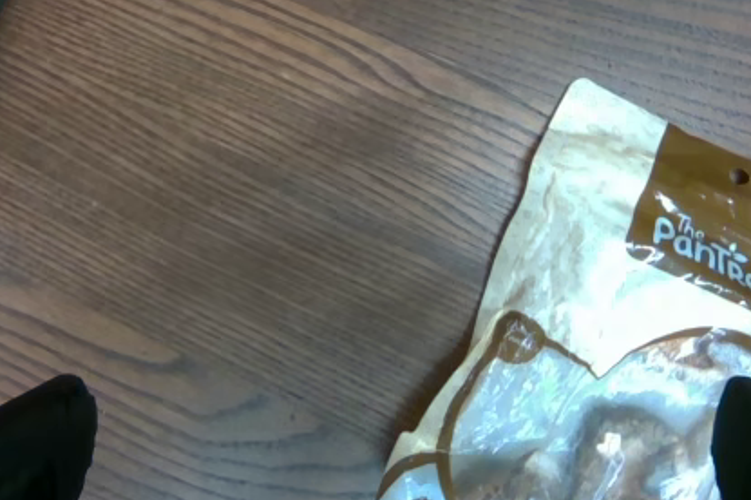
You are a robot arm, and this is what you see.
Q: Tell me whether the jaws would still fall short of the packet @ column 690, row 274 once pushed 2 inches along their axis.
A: Yes.
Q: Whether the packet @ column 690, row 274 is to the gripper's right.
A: Yes.
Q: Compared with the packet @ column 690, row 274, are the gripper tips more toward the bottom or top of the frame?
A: Bottom.
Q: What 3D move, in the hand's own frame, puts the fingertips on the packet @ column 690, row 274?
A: Right: 4.3 inches; down: 1.9 inches; forward: 4.5 inches.
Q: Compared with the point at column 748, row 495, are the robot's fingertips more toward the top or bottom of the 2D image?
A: Top.
